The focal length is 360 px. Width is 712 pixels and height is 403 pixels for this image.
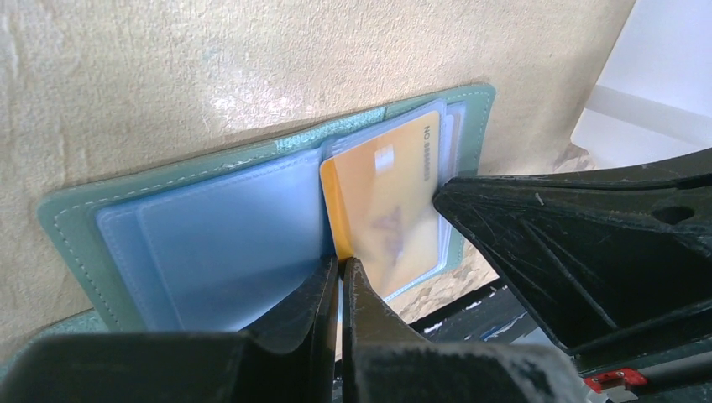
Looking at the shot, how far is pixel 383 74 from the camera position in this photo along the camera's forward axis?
12.2 cm

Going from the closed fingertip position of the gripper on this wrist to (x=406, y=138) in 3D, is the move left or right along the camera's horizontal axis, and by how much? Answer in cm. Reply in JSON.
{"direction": "right", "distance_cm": 2.5}

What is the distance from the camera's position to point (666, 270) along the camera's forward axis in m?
0.112

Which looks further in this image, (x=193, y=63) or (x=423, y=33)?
(x=423, y=33)

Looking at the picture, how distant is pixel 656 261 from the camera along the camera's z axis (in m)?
0.113

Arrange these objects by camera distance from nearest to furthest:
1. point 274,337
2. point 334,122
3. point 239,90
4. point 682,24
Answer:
1. point 274,337
2. point 239,90
3. point 334,122
4. point 682,24

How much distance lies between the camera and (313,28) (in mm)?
100

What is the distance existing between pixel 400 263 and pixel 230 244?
0.086 meters

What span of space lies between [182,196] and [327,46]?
6.0 centimetres

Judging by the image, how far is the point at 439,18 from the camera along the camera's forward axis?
125 mm

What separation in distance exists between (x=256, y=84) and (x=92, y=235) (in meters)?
0.058

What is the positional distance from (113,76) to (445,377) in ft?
0.295

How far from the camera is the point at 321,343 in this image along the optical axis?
3.13 inches

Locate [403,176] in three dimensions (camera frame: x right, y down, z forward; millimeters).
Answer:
(17, -11, 147)

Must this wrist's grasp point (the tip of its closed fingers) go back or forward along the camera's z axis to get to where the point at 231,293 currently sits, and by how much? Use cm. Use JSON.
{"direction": "back", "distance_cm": 2.2}

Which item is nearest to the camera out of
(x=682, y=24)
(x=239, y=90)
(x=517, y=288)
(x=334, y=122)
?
(x=239, y=90)

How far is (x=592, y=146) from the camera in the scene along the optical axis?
226 millimetres

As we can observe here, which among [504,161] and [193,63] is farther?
[504,161]

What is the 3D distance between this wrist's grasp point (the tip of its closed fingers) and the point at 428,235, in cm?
5.2

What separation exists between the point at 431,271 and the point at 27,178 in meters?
0.171

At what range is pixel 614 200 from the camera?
0.117 metres

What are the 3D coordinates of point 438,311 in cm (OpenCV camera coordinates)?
(5.5, 7.6, 25.7)

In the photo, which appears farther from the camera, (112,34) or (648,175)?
(648,175)

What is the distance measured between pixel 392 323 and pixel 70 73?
8.7 centimetres

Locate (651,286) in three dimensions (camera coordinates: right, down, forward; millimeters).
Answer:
(94, 27, 115)

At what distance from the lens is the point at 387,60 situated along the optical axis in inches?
4.74

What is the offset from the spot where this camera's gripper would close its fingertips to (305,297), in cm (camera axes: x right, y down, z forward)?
(-0.7, 0.1, -5.2)
